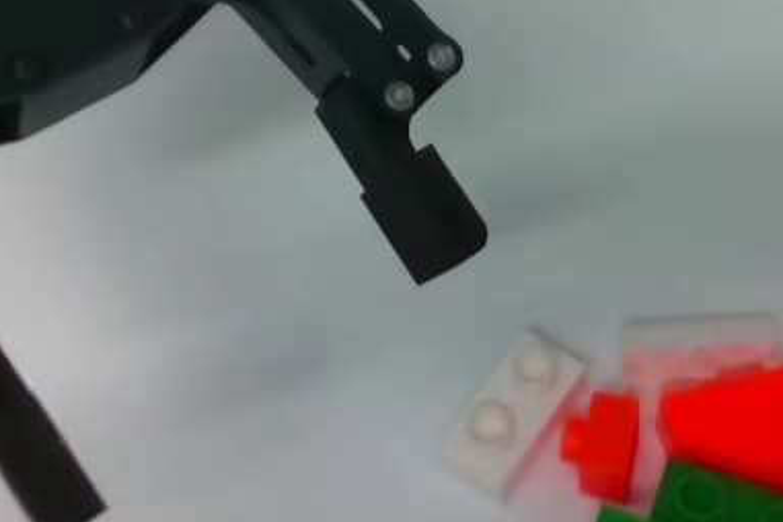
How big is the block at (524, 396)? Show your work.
Physical size ≈ 3.3 cm
Opposite edges: (466, 479), (560, 347)
Size in the image = √((560 - 466)² + (479 - 347)²) = 162 px
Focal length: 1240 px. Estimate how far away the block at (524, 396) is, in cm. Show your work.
Distance = focal length · physical size / size in the image = 1240 · 3.3 / 162 = 25.3 cm
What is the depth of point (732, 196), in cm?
28.1
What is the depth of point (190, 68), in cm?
31.7
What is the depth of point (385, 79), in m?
0.192
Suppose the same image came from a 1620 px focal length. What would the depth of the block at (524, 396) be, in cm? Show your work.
Distance = focal length · physical size / size in the image = 1620 · 3.3 / 162 = 33.0 cm
